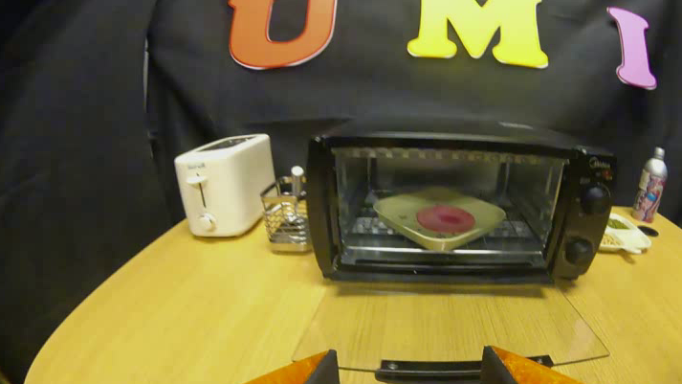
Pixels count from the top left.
Measured from the camera, the closer of the spot at x=236, y=141 and the spot at x=465, y=308 is the spot at x=465, y=308.
Measured point to point, the spot at x=196, y=345 and the spot at x=209, y=345 are 1.6 cm apart.
The spot at x=452, y=246 sits 31.9 cm from the camera.
The distance from the camera to the spot at x=174, y=235 is 51.4 cm.
The spot at x=452, y=246 and the spot at x=174, y=235 sit about 48.5 cm from each other.
